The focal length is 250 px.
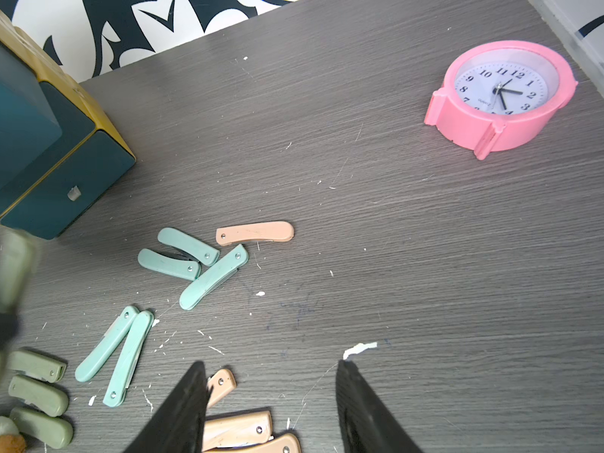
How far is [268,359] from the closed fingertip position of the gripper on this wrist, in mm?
177

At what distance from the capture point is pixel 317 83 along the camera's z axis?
1.216 feet

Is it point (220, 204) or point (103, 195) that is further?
point (103, 195)

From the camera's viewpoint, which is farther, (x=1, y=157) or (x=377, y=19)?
(x=377, y=19)

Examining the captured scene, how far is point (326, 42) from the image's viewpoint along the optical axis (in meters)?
0.399

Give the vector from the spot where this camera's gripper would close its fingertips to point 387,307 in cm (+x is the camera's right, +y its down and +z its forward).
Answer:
(8.9, 2.1, 15.6)

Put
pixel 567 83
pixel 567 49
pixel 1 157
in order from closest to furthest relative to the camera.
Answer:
pixel 1 157 < pixel 567 83 < pixel 567 49

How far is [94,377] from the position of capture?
28.2 centimetres

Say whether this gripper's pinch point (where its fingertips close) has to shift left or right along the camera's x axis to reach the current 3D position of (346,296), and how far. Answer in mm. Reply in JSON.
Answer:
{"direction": "right", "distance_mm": 52}

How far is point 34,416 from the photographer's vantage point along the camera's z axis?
0.271m

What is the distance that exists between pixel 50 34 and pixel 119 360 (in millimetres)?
646

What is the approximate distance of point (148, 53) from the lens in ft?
1.748

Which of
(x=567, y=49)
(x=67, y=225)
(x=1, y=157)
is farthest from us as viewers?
(x=67, y=225)

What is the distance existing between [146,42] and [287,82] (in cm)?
37.8

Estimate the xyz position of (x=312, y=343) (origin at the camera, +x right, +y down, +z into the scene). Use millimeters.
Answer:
(9, 108, 251)

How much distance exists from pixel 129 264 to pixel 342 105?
0.354 meters

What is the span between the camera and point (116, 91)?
0.481m

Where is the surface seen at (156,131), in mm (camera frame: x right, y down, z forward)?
(-247, -149, 408)

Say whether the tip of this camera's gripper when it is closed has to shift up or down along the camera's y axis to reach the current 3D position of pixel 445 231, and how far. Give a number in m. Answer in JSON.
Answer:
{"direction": "up", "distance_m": 0.046}

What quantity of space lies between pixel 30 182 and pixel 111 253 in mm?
132

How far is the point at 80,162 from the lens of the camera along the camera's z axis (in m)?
0.336

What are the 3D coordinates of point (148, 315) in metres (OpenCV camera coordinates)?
(-0.186, 0.099, 0.288)

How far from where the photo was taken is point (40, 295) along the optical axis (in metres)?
0.341

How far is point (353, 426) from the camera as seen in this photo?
0.201ft

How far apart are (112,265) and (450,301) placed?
0.410m

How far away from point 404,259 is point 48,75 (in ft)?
1.528

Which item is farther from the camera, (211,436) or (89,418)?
(89,418)
